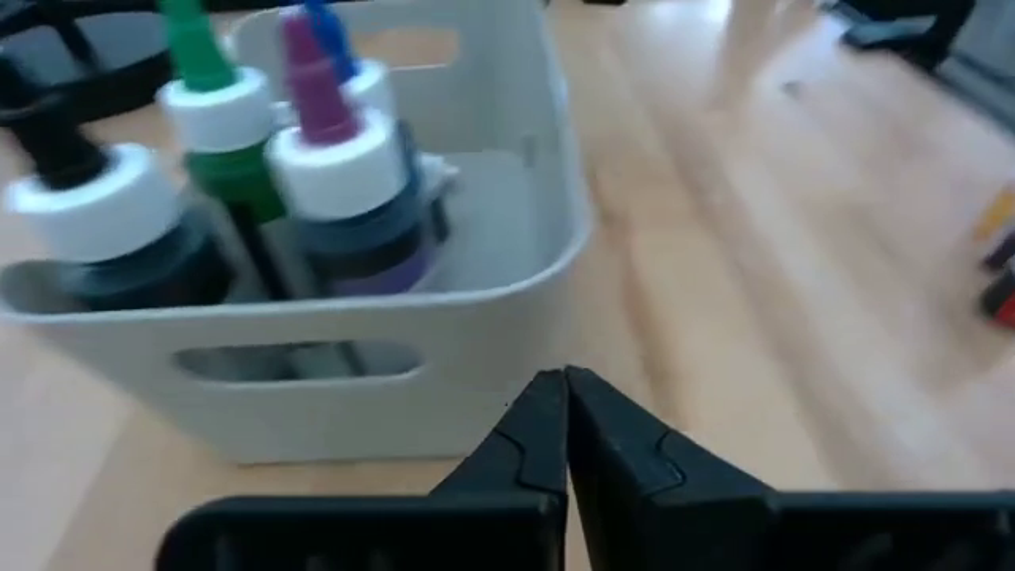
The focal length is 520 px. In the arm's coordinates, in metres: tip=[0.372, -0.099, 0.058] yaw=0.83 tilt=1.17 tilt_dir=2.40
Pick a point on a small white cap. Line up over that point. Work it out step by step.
Small white cap: pixel (97, 221)
Spot straight below the gripper: (549, 519)
Offset right in the image ≈ -0.100 m
Offset up in the image ≈ 0.025 m
Image right, in the arm's axes = (cos(yaw), sin(yaw)) = (cos(0.83), sin(0.83)) = (0.675, 0.738)
Image up, in the arm's axes = (-sin(yaw), cos(yaw)) = (-0.738, 0.675)
Move = offset right × image right + offset up × image up = -0.100 × (0.675, 0.738) + 0.025 × (-0.738, 0.675) = (-0.086, -0.057) m
Goal = tip + move = (0.372, -0.099) + (-0.086, -0.057) = (0.286, -0.156) m
Distance to move = √((-0.086)² + (-0.057)²) = 0.103 m
Lined up before moving (within 0.02 m)? 0.103 ≥ 0.02, so no
